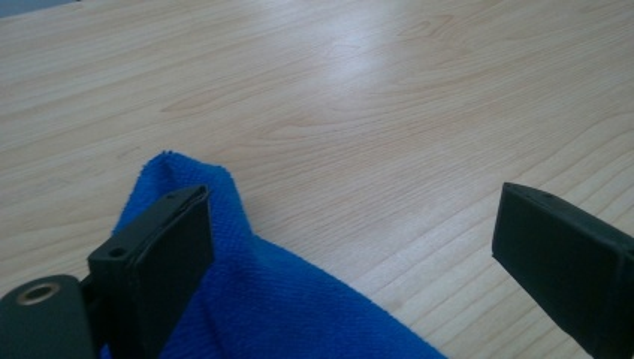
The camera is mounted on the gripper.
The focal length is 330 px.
Estimate how far from the lens the blue cloth near x=271, y=299 is.
(A) 129mm
(B) 229mm
-> A
Which of the two, pixel x=559, y=261 or pixel x=195, y=328, is further from the camera?
(A) pixel x=559, y=261
(B) pixel x=195, y=328
-> B
Pixel x=355, y=78 farther than pixel x=103, y=139 by?
(A) 54mm
(B) 34mm
-> B
how far away is pixel x=483, y=264 from the camera in this shot
(A) 320mm
(B) 453mm
(C) 160mm
(D) 226mm
-> C
Let me know the depth of pixel x=580, y=126.
(A) 213mm
(B) 106mm
-> A
